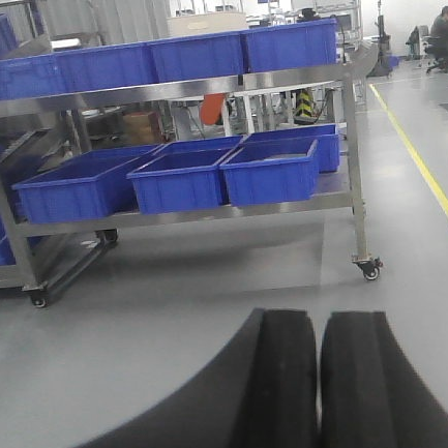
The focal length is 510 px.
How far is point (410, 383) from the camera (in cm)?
8.7
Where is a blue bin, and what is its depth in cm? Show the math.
Pixel: (305, 43)
Edges: (246, 50), (335, 40)
Apparent size = √((335 − 246)² + (50 − 40)²) = 90 px
Physical size ≈ 33.1 cm
Depth = focal length × physical size / apparent size = 510 × 33.1 / 90 = 187.6 cm
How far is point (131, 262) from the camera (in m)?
2.606
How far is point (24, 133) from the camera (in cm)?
272.3
